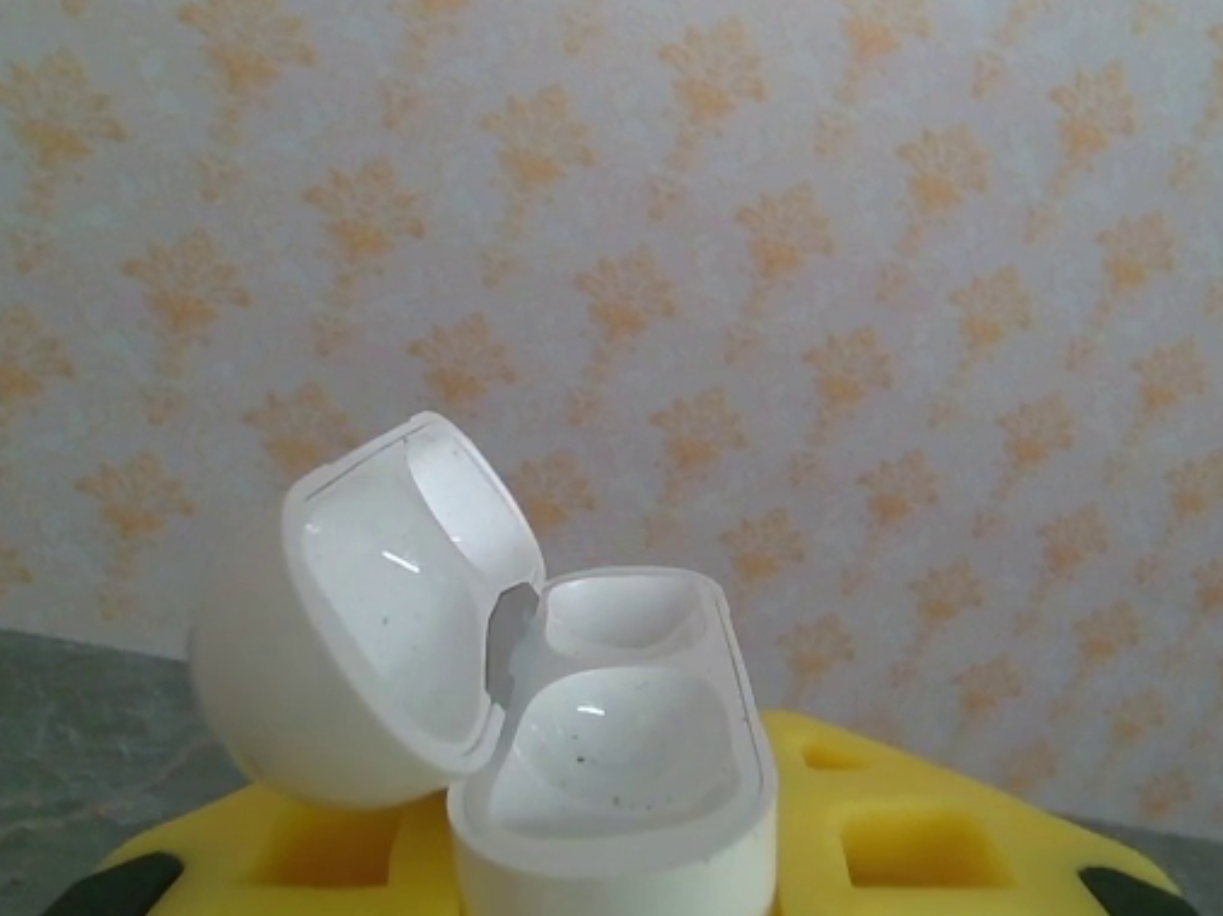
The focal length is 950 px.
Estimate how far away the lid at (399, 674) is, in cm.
6.5
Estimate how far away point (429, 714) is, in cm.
6.4
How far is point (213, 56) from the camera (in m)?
0.437
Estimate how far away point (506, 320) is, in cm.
51.1
